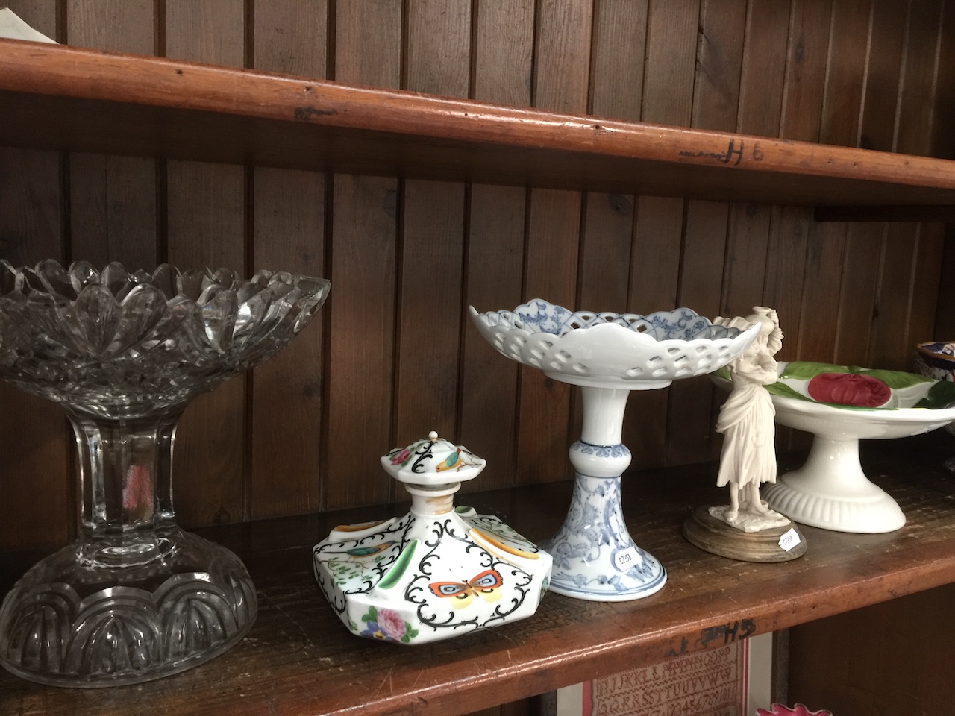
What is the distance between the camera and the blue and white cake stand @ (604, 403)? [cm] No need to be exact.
Around 80 cm.
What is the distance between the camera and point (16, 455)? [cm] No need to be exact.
Around 81 cm.
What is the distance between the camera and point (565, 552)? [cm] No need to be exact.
Around 81 cm.
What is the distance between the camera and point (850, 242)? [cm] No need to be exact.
Around 115 cm.
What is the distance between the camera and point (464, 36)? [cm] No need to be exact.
Around 91 cm.
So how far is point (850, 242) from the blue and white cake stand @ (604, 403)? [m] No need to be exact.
Around 0.48 m.
